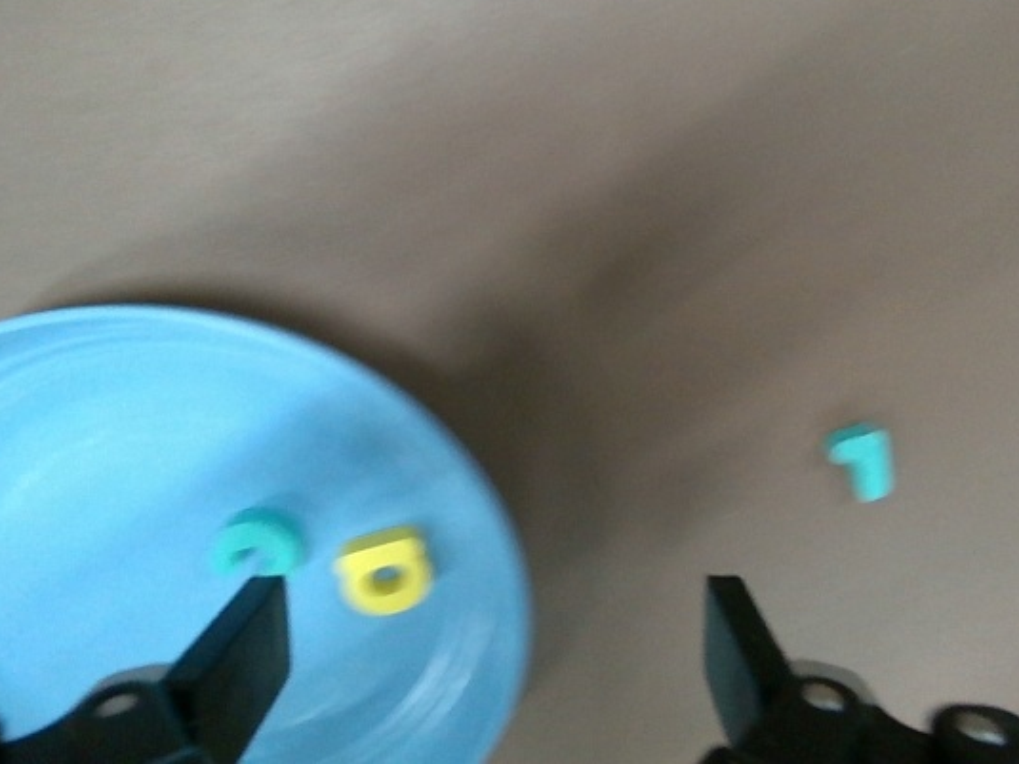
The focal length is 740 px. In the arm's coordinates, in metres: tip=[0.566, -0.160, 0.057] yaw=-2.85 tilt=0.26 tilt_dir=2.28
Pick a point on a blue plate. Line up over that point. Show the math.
Blue plate: pixel (105, 439)
Spot straight below the gripper: (490, 491)
Gap right in the image: about -0.106 m
Gap up in the image: about 0.015 m
Image right, in the arm's axes = (cos(yaw), sin(yaw)) = (cos(-2.85), sin(-2.85)) = (-0.958, -0.287)
Image up, in the arm's axes = (-sin(yaw), cos(yaw)) = (0.287, -0.958)
Move = gap right * image right + gap up * image up = -0.106 * (-0.958, -0.287) + 0.015 * (0.287, -0.958) = (0.106, 0.016) m
Goal = tip + move = (0.566, -0.160) + (0.106, 0.016) = (0.672, -0.144) m
Length of the move = sqrt(0.106^2 + 0.016^2) = 0.107 m
Lined up to begin with (within 0.02 m)? 0.107 >= 0.02, so no
